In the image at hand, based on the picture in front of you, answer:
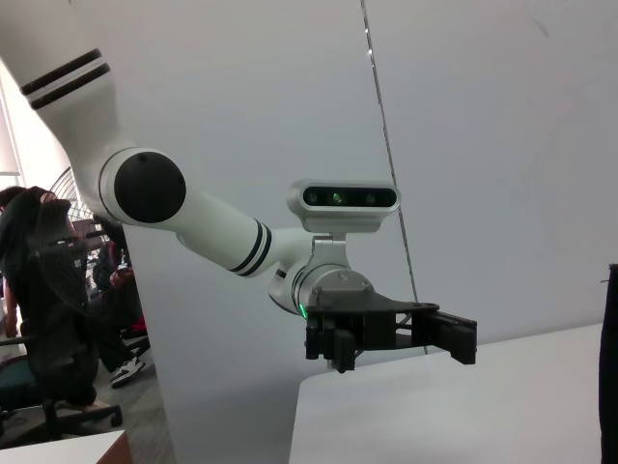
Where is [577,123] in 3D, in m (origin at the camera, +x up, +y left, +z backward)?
(0.153, -0.366, -0.824)

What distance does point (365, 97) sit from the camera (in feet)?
2.668

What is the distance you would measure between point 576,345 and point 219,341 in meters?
0.490

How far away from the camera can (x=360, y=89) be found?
2.664 ft

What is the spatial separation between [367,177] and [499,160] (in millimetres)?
187

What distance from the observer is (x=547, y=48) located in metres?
0.811

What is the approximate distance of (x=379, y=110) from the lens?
2.677ft

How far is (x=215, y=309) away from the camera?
83.8 centimetres

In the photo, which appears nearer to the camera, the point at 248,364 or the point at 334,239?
the point at 334,239

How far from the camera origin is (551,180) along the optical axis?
833 millimetres

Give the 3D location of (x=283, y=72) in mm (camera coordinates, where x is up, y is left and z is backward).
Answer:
(222, 44, -807)

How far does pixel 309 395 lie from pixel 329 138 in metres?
0.352

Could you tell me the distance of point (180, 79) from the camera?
31.67 inches

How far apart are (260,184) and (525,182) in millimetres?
375

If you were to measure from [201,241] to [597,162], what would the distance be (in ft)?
1.999

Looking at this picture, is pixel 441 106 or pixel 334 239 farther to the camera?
pixel 441 106

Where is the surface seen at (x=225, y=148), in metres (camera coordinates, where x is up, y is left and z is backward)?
(0.118, 0.126, -0.817)

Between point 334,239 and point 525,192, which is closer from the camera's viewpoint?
point 334,239

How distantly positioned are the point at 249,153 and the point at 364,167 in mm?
163

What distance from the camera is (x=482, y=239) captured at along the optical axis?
2.754 ft

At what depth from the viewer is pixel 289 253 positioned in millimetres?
551
